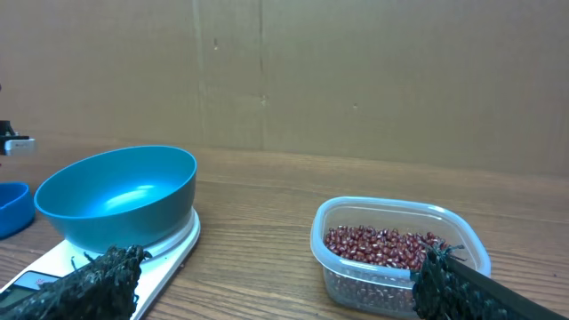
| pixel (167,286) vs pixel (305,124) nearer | Pixel (167,286) |
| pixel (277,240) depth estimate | 386 mm |
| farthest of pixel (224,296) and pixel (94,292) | Pixel (224,296) |
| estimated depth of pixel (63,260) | 321 mm |
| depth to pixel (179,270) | 338 mm |
